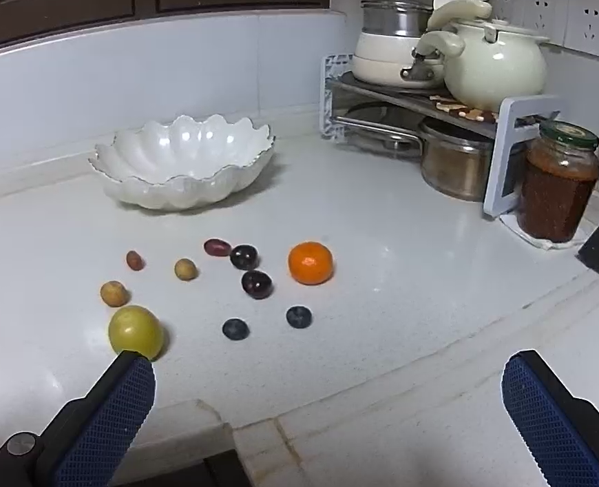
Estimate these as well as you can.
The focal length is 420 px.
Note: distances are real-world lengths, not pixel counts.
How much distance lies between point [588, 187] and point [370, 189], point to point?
about 0.310 meters
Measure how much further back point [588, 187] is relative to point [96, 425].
about 0.349 meters
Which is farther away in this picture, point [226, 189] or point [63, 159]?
point [63, 159]
